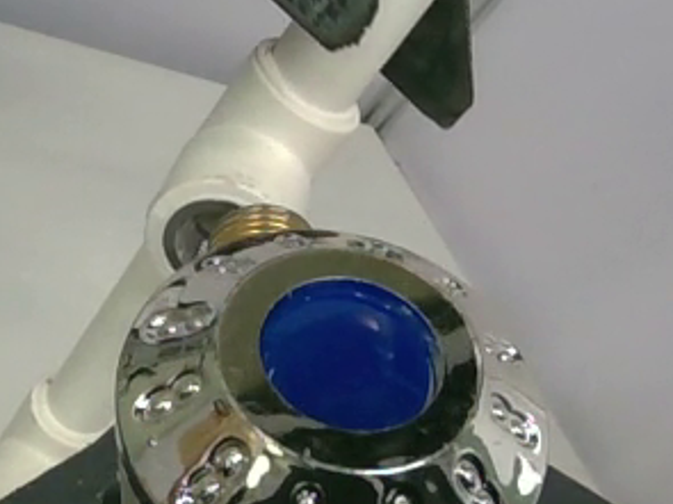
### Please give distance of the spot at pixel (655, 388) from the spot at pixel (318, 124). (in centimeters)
72.8 centimetres

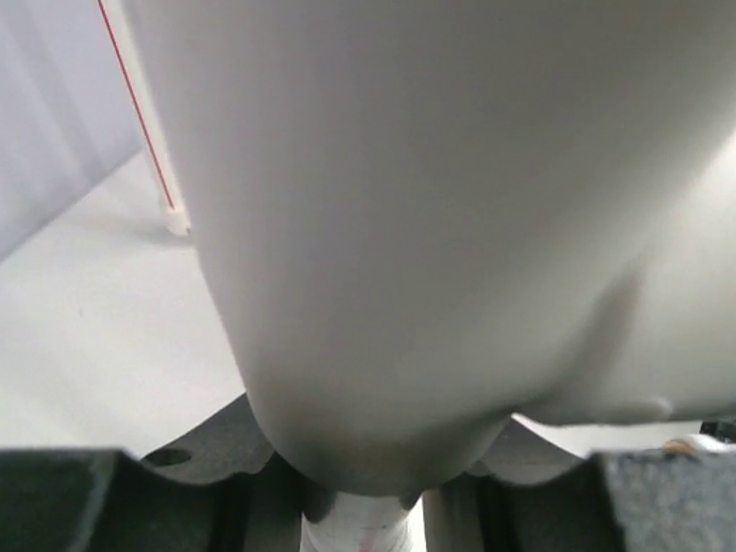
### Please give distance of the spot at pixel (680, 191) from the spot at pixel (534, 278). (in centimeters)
1.6 centimetres

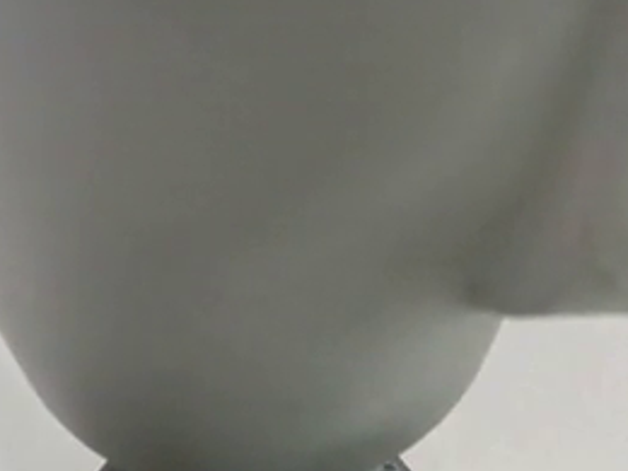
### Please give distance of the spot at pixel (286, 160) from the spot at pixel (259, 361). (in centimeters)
1.9 centimetres

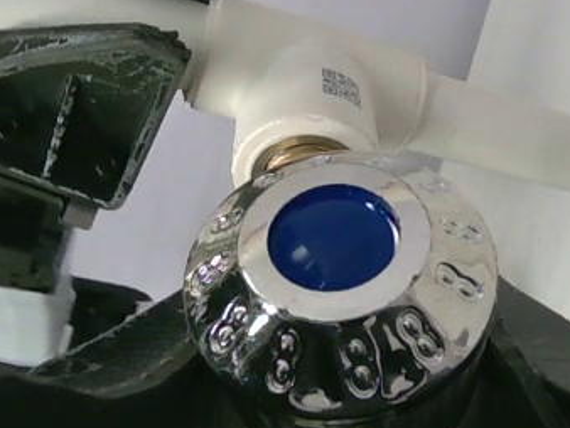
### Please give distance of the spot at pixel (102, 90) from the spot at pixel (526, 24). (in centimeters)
57.4 centimetres

